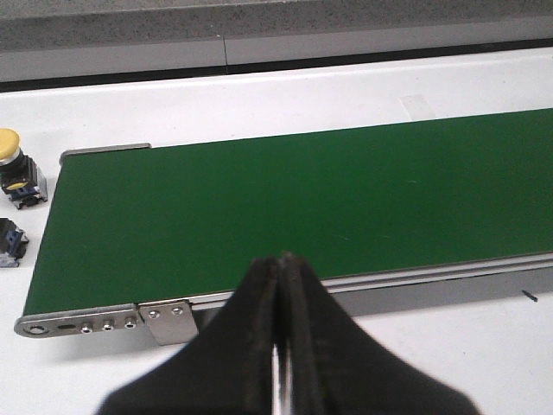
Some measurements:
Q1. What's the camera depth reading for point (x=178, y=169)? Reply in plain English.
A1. From where the picture was taken, point (x=178, y=169) is about 36.6cm away.

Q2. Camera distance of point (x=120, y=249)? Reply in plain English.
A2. The estimated depth of point (x=120, y=249) from the camera is 31.5cm.

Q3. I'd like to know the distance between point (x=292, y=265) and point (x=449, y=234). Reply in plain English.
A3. Measured in 3D, the distance from point (x=292, y=265) to point (x=449, y=234) is 25.6cm.

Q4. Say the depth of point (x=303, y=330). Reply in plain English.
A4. Judging by eye, point (x=303, y=330) is 7.4cm from the camera.

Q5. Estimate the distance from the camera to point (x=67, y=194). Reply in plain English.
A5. In this image, the depth of point (x=67, y=194) is roughly 34.8cm.

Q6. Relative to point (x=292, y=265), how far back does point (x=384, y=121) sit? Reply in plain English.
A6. From the camera, point (x=384, y=121) is more distant than point (x=292, y=265) by 40.7cm.

